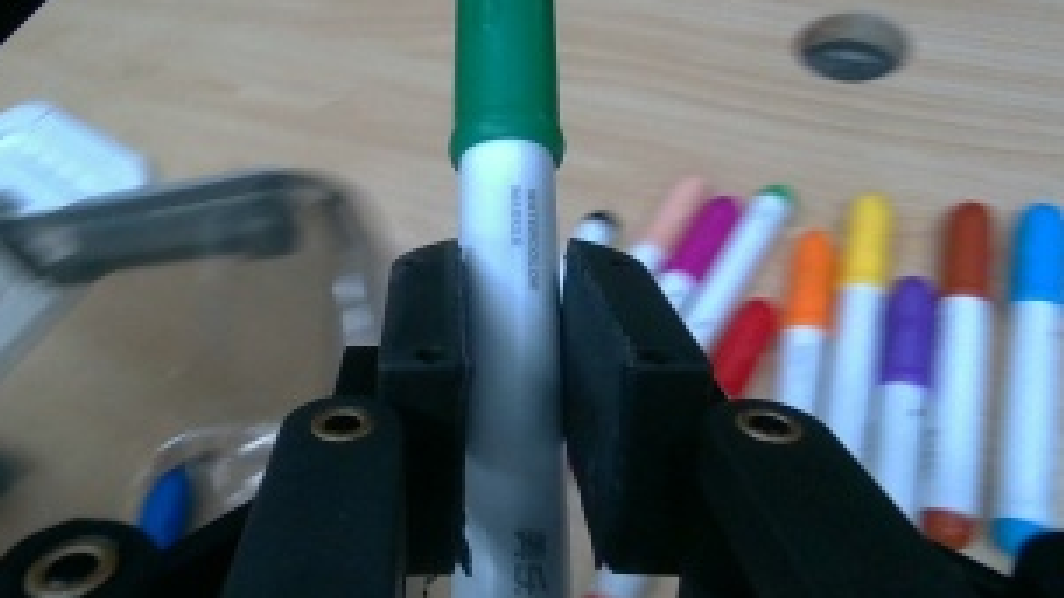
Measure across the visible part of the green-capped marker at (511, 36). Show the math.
Actual size ≈ 1.6 cm
Opposite edges: (460, 36), (554, 36)
Size in the image = 554 - 460 = 94 px
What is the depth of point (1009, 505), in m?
0.232
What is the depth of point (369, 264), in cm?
20.0
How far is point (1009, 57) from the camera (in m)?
0.339
